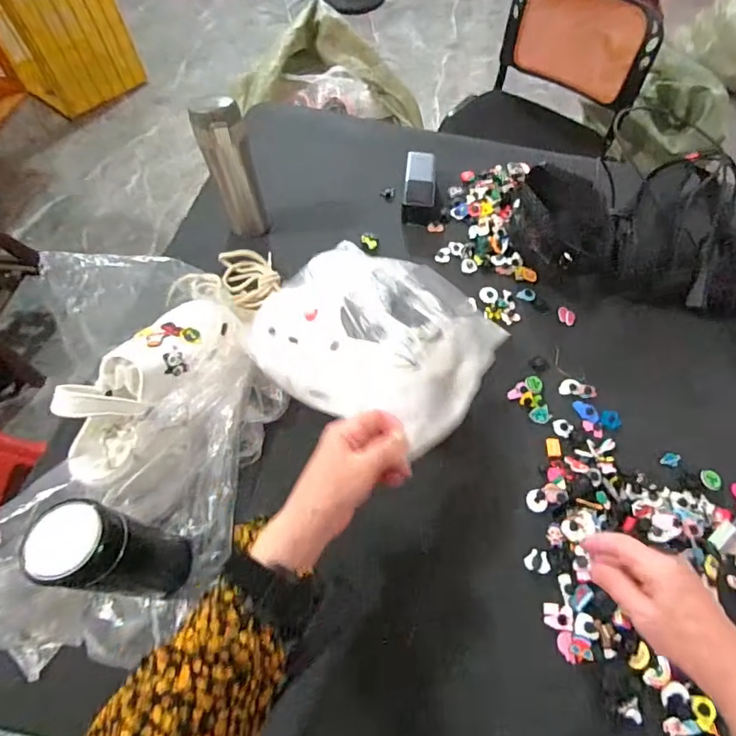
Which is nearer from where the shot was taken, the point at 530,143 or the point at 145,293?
the point at 145,293

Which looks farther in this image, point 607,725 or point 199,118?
point 199,118

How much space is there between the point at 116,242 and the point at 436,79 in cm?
177.2

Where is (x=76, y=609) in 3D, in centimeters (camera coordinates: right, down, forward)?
(-31.7, 26.2, 60.5)

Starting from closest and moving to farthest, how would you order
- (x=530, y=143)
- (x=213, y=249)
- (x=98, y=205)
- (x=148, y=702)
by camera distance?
(x=148, y=702) < (x=213, y=249) < (x=530, y=143) < (x=98, y=205)

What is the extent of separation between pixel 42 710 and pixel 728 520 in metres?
0.858

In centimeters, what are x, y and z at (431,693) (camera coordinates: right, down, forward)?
(7.1, 34.4, 54.2)

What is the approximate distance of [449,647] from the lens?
55.8cm

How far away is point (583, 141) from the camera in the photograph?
159.4 centimetres

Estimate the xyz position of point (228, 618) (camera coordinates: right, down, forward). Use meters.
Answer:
(-0.094, 0.173, 0.371)

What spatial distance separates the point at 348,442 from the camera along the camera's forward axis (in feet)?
1.400

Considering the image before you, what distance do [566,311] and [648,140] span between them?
123.2 cm

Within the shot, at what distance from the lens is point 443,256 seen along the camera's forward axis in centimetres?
78.6

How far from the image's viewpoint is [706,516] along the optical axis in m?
0.578

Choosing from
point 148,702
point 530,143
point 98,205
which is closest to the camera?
point 148,702

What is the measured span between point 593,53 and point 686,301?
1.707 m

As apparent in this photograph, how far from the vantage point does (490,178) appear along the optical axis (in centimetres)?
84.3

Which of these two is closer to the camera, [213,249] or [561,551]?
[561,551]

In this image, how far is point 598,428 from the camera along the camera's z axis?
64.8cm

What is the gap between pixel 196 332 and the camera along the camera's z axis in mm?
626

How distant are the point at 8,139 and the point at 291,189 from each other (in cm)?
187.8

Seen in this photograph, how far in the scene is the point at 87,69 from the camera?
81.29 inches

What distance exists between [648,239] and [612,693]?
1.988ft
